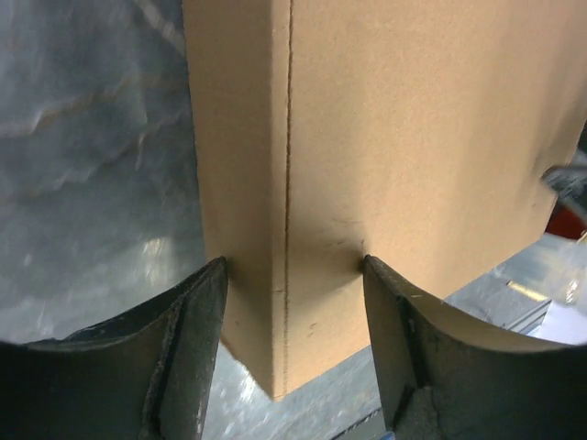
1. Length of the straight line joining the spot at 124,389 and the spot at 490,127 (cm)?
17.9 cm.
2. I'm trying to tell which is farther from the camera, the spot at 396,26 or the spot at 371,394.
The spot at 371,394.
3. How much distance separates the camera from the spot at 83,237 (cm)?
13.7 cm.
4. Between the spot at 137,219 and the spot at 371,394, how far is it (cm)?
30.0 cm.
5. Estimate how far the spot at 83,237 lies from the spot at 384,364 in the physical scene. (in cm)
11.9 cm.
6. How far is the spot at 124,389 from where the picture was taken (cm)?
6.2 cm.
